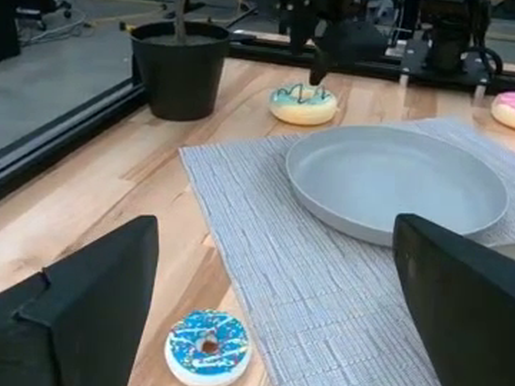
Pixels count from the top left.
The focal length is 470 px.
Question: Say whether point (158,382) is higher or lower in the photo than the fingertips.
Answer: In the photo, point (158,382) appears lower than the fingertips.

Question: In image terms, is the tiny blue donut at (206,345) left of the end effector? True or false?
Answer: true

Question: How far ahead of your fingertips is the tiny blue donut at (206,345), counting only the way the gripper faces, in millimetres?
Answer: Looking down the gripper's axis, the fingertips are behind the tiny blue donut at (206,345) by 113mm.

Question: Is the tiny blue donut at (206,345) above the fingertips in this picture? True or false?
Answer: False.

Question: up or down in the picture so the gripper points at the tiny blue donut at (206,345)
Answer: From the wrist cam's viewpoint, getting the tool on the tiny blue donut at (206,345) means going down.

